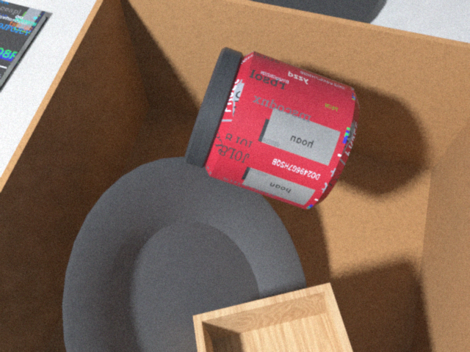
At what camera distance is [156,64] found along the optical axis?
0.464m

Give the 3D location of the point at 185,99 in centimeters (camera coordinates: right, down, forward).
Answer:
(-4.9, -7.5, 50.2)

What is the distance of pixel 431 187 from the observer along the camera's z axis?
0.480 metres

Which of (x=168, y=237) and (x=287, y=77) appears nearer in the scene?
(x=287, y=77)

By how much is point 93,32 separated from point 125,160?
15.8 centimetres

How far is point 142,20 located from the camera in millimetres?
417

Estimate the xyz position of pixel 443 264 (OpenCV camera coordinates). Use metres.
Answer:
(0.159, 0.068, 0.390)

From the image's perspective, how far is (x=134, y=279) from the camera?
0.313 metres

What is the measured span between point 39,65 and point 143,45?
0.594ft

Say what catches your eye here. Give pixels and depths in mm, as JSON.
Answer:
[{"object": "jar", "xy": [274, 128], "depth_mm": 303}]

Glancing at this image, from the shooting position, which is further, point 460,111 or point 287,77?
point 460,111

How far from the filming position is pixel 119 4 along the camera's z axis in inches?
15.90

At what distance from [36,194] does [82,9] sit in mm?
333

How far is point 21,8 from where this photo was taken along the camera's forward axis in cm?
58.9

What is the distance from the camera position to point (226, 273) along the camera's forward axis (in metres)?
0.364

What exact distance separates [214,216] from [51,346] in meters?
0.186

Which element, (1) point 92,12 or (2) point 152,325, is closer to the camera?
(2) point 152,325

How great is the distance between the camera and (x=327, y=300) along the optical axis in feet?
0.993
